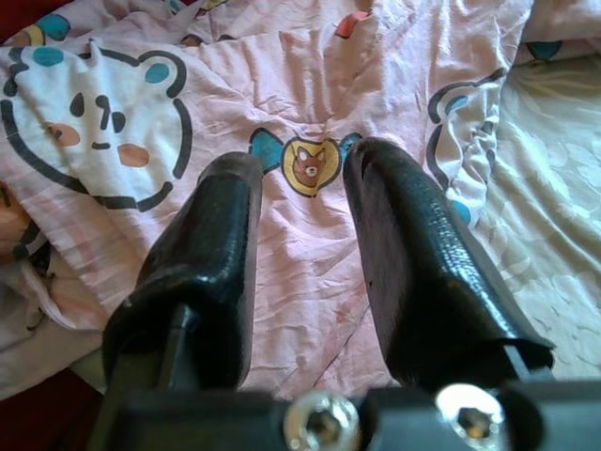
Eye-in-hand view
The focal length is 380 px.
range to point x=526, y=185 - 39.5 cm.
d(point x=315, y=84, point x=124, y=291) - 29.5 cm.
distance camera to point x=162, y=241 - 8.1 cm.
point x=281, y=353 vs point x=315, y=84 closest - Point x=281, y=353.
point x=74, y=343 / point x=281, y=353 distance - 19.2 cm.
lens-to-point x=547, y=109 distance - 45.6 cm.
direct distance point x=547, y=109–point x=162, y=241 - 52.5 cm.
